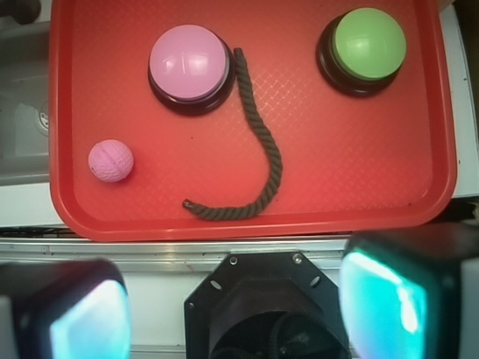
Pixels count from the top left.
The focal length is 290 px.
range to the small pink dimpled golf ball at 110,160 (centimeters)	26.9
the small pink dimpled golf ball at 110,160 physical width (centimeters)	4.2
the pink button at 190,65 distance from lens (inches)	10.7
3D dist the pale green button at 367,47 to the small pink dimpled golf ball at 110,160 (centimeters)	27.1
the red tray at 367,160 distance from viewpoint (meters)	0.301
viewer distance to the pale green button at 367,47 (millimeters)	276
